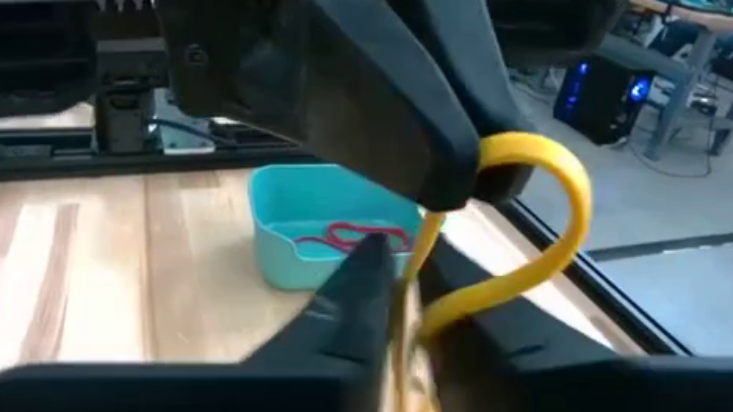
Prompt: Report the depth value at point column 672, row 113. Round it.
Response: 299 cm

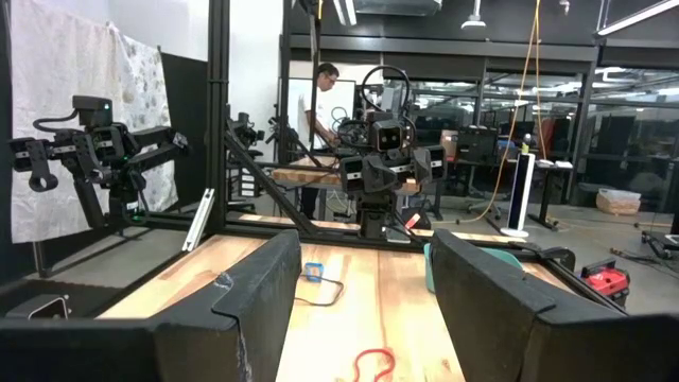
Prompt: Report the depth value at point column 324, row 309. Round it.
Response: 50 cm

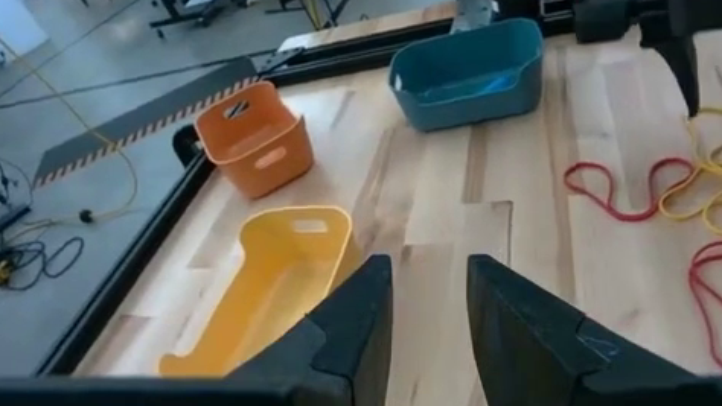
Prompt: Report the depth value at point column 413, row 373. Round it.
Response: 32 cm

